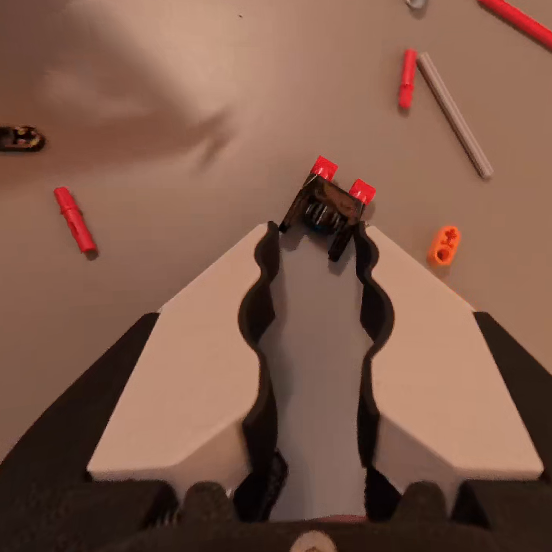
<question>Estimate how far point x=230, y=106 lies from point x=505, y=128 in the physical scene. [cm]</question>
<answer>About 11.1 centimetres.</answer>
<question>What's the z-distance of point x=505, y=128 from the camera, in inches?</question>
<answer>Depth: 6.4 inches.</answer>
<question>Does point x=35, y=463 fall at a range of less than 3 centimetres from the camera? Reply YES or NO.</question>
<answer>NO</answer>
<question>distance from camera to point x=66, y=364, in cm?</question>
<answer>15.2 centimetres or so.</answer>
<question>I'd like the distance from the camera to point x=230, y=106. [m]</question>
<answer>Approximately 0.161 metres.</answer>
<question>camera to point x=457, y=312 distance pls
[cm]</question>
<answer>Roughly 9.0 centimetres from the viewpoint.</answer>
